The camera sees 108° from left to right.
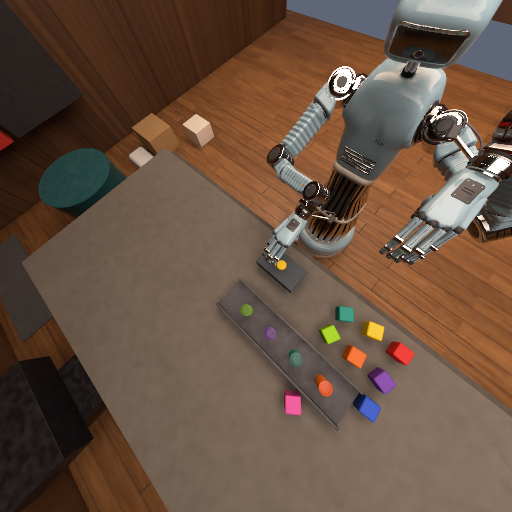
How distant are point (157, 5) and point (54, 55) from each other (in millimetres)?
1157

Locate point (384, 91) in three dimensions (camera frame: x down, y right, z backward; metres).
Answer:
(-0.510, 0.398, -0.569)

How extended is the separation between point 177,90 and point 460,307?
3.95 m

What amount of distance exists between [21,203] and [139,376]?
2.80m

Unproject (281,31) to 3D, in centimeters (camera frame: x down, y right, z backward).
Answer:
(-352.9, 40.1, -288.7)

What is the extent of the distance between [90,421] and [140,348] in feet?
3.04

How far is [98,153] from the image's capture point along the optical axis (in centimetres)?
168.4

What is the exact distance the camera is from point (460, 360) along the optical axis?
134.2 cm

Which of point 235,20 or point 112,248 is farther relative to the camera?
point 235,20

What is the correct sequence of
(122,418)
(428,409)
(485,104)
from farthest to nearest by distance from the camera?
1. (485,104)
2. (122,418)
3. (428,409)

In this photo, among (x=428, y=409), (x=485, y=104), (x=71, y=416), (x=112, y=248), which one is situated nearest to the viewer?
(x=428, y=409)

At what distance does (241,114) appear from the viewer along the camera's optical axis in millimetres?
2370

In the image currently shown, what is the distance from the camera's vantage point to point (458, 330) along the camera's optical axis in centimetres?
140.2

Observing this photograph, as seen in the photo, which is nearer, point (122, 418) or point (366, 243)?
point (122, 418)

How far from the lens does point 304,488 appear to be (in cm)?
60.0

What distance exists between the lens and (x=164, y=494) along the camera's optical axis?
2.055 feet

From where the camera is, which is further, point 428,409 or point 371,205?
point 371,205

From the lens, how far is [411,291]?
1.52 meters

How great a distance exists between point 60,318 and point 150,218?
2.024ft

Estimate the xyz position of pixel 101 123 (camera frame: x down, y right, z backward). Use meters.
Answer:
(-1.565, -1.825, -2.169)

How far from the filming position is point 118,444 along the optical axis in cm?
136.4

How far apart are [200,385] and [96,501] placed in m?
1.58

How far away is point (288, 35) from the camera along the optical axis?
111.65 inches
